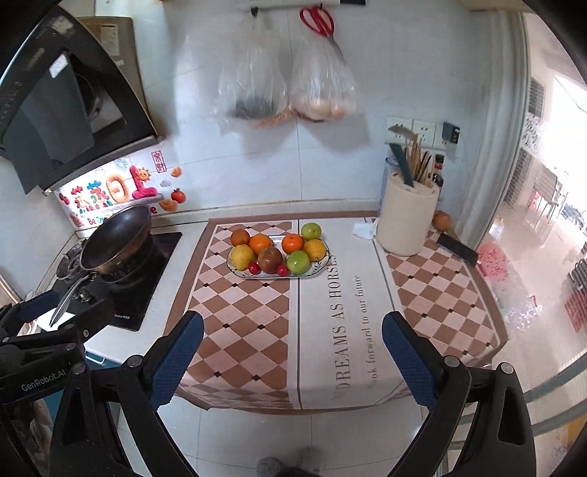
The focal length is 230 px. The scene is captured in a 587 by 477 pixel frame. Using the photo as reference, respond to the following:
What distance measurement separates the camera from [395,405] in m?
0.886

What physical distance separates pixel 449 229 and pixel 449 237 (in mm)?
57

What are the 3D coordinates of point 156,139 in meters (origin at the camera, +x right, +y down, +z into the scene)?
(-0.384, -0.309, 0.503)

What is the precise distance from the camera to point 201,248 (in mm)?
690

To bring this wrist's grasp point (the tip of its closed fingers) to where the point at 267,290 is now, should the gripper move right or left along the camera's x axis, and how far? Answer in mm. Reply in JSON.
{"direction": "left", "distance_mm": 62}

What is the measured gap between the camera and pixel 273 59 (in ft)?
1.261

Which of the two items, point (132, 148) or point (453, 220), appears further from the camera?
point (453, 220)

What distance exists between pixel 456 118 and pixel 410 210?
0.405 m

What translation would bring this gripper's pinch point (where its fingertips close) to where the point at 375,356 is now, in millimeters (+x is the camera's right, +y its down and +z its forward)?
(171, 184, 278)

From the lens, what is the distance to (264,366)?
1.357ft

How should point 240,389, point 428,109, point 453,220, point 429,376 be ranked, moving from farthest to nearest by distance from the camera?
point 453,220 → point 428,109 → point 240,389 → point 429,376

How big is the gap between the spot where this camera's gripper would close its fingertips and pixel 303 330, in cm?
36.9

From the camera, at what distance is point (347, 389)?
0.384m

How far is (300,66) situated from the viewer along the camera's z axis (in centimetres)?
41.2

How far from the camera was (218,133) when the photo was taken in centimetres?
58.7

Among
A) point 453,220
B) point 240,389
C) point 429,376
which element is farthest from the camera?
point 453,220

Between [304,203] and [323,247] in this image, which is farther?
[304,203]

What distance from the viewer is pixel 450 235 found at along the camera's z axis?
643 mm

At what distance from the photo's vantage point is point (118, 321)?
1.589 feet

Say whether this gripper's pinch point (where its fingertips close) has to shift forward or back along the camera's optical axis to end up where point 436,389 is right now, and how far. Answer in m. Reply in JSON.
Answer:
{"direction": "back", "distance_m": 0.071}

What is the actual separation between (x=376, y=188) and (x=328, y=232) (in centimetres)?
23.7

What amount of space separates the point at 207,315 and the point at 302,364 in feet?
0.846

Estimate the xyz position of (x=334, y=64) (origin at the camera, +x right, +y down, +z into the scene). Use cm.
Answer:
(10.1, -43.6, 39.4)

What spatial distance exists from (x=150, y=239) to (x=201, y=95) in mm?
472

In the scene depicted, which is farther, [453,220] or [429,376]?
[453,220]

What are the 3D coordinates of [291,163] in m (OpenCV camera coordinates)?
(-0.002, -0.264, 0.667)
